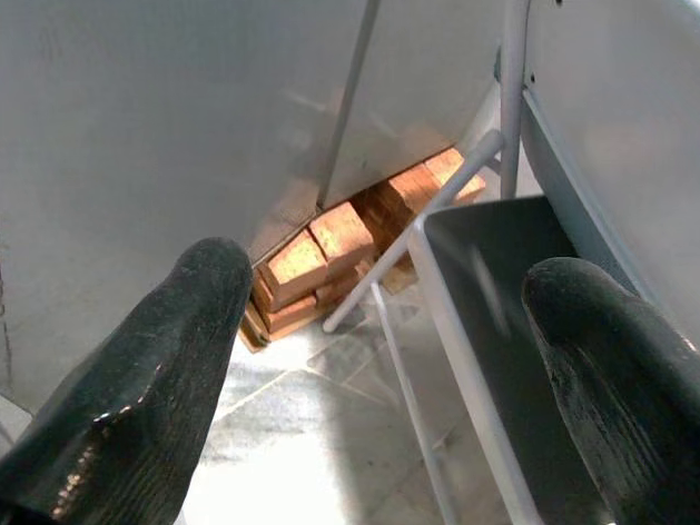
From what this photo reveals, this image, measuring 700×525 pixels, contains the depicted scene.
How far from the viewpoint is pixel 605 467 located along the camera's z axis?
0.241ft

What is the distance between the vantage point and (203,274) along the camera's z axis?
3.21 inches

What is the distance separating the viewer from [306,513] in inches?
29.08

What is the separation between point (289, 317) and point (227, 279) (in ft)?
2.51

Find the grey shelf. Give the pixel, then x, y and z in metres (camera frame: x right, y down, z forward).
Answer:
(485,328), at (0.144, 0.070, 0.478)

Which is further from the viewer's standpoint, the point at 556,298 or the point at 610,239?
the point at 610,239

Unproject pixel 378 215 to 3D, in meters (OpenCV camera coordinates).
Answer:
(0.058, -0.096, 0.914)

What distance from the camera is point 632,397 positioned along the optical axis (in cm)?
6.5

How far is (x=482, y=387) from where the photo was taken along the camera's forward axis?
451mm

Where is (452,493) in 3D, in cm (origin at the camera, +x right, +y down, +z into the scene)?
(18.2, 41.0, 79.8)

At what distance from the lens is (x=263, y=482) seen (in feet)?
2.45

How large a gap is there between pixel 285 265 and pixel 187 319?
66.5 centimetres

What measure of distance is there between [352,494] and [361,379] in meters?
0.20

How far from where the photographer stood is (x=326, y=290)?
2.805 feet

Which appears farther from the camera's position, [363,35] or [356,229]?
[356,229]

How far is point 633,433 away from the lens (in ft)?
0.21

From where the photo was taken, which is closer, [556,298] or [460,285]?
[556,298]

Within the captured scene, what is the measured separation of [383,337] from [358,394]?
127mm
